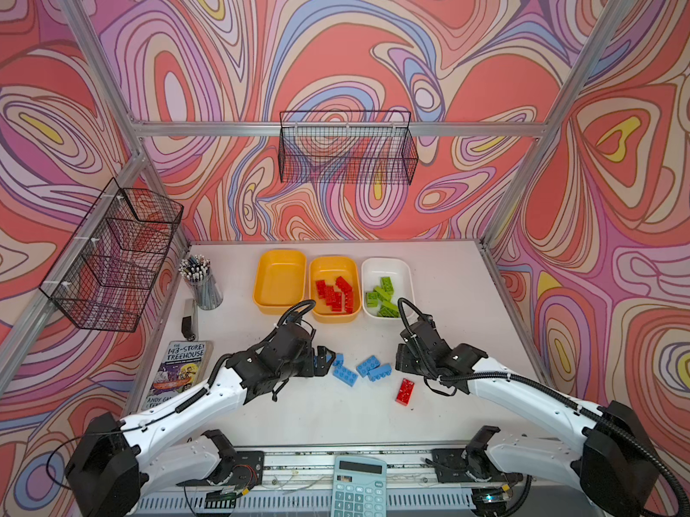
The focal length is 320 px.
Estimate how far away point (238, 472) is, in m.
0.73
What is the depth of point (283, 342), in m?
0.60
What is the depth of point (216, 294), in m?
1.03
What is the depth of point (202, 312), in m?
1.03
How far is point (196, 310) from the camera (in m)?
1.03
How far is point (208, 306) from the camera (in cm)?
103.0
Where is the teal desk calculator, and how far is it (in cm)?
(359, 481), 70.9 cm
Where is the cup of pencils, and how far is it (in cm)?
(196, 270), 91.5 cm
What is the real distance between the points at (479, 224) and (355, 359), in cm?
75.8
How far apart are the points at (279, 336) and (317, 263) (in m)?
0.51
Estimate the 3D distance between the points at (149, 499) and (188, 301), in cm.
52.7
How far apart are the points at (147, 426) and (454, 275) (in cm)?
102.5
